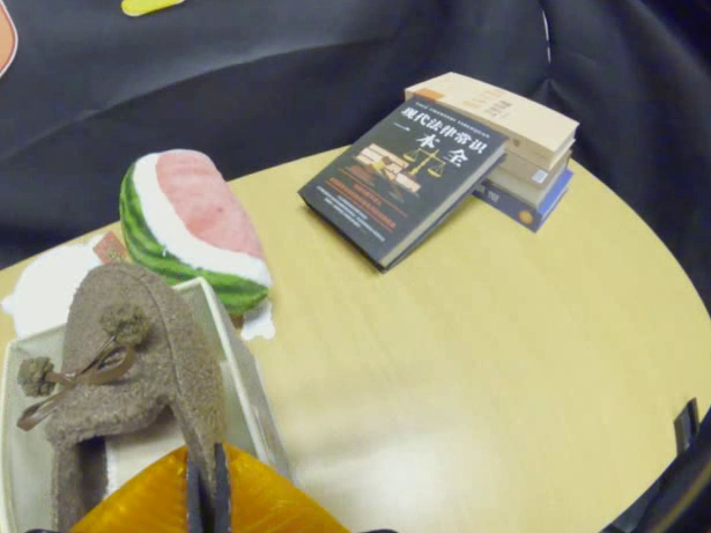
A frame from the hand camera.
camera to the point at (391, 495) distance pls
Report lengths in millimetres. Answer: Approximately 285 mm
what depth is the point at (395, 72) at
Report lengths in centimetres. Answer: Approximately 72.1 cm
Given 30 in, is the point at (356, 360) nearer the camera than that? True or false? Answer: True
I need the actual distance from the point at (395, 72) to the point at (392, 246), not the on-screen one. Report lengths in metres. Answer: Approximately 0.537 m
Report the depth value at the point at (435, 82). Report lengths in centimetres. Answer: Approximately 62.9 cm
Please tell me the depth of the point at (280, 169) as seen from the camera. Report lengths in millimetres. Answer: Approximately 659 mm
